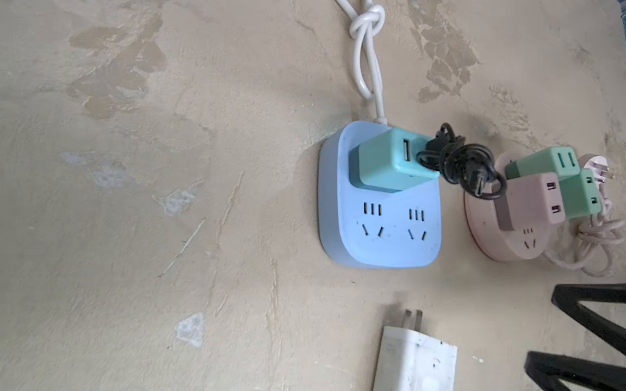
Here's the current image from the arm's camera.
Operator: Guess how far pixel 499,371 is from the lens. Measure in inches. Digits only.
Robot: 12.8
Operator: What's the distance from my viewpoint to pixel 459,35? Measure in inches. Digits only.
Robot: 14.5
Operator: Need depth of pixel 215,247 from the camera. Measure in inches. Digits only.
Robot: 8.7
